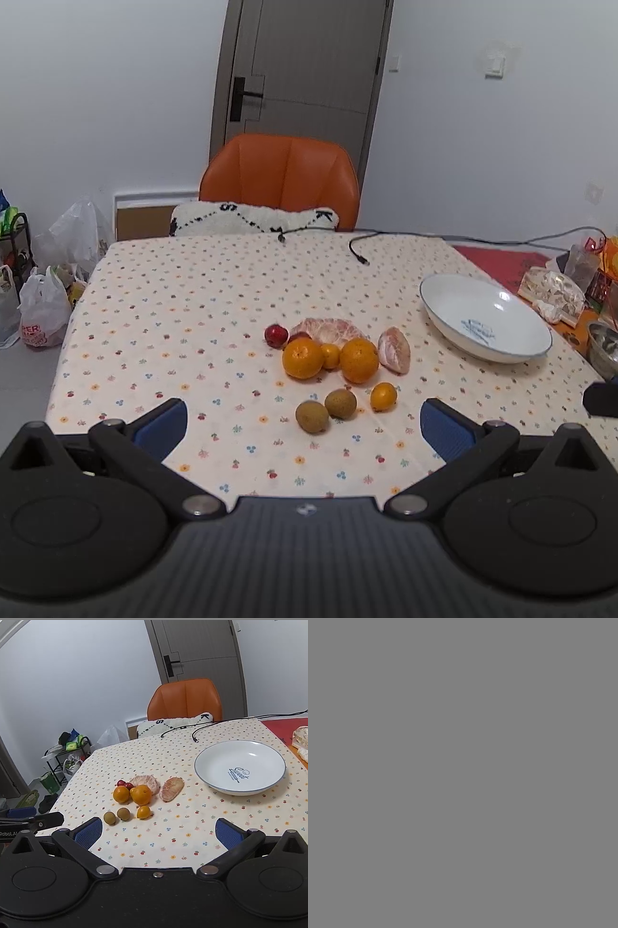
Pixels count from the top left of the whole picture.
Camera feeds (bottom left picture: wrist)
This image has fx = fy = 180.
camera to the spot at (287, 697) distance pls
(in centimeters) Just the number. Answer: 86.5
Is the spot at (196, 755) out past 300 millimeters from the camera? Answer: yes
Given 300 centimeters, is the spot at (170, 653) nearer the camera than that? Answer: yes
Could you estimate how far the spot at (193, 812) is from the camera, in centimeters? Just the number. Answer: 32.1
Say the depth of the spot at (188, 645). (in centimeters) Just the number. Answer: 138.4
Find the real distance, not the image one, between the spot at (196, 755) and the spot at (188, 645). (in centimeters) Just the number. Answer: 152.2
